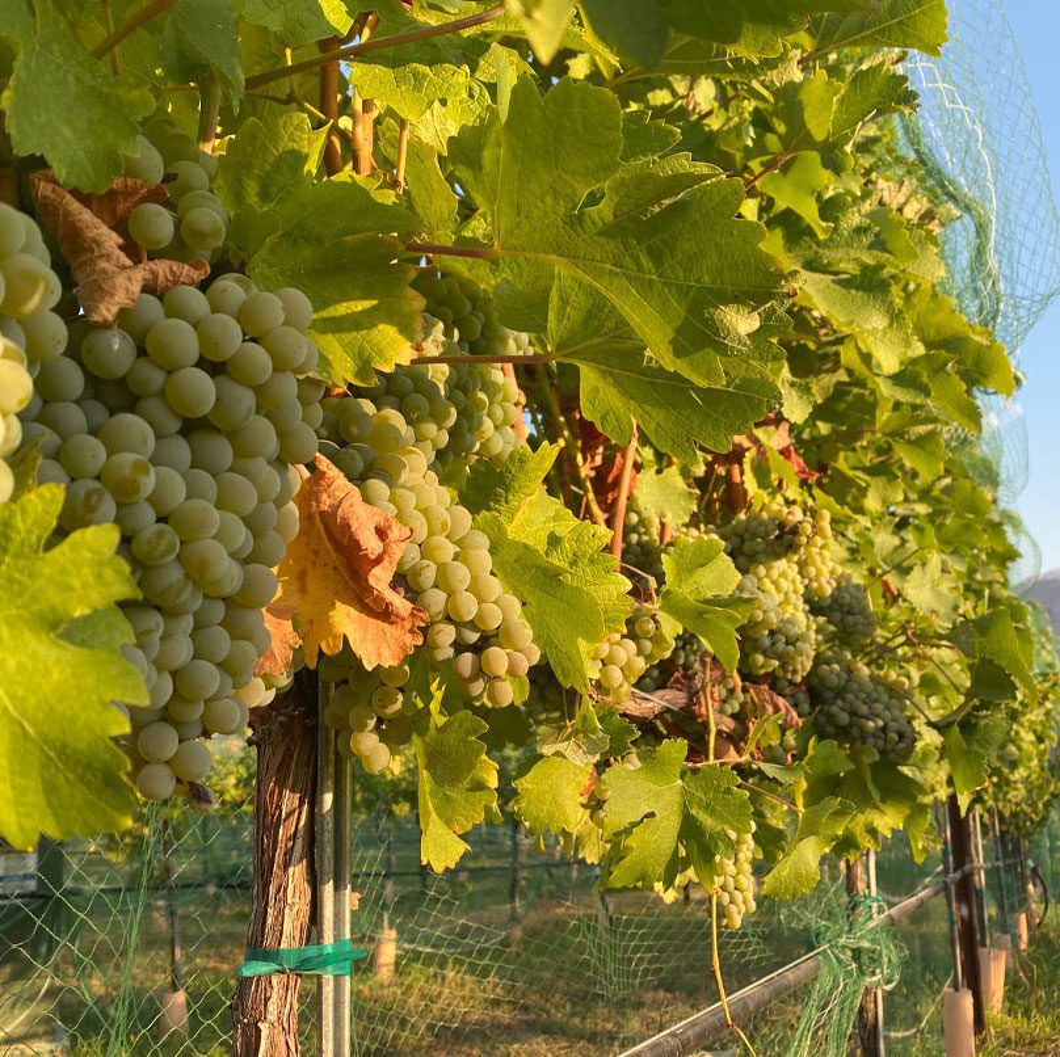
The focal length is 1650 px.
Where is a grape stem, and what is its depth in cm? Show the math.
Position in the image: (331, 105)
Opposite edges: (328, 38), (333, 175)
Apparent span = sqrt((333 - 328)**2 + (175 - 38)**2) = 137 px
Actual span ~ 6.1 cm
Distance from the camera = focal length * actual span / apparent span = 1650 * 6.1 / 137 = 73.5 cm
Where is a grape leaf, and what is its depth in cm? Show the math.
Position in the image: (617, 235)
Opposite edges: (465, 127), (758, 324)
Apparent span = sqrt((758 - 465)**2 + (324 - 127)**2) = 353 px
Actual span ~ 13.4 cm
Distance from the camera = focal length * actual span / apparent span = 1650 * 13.4 / 353 = 62.6 cm
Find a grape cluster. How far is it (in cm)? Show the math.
Position in the image: (188, 491)
Opposite edges: (188, 286), (188, 782)
Apparent span = 782 - 286 = 496 px
Actual span ~ 15.9 cm
Distance from the camera = focal length * actual span / apparent span = 1650 * 15.9 / 496 = 52.9 cm
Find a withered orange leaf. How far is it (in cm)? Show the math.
Position in the image: (345, 573)
Opposite edges: (316, 458), (374, 665)
Apparent span = sqrt((374 - 316)**2 + (665 - 458)**2) = 215 px
Actual span ~ 8.3 cm
Distance from the camera = focal length * actual span / apparent span = 1650 * 8.3 / 215 = 63.7 cm
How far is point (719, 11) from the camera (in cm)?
49.3
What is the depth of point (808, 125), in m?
1.037
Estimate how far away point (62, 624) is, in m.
0.482
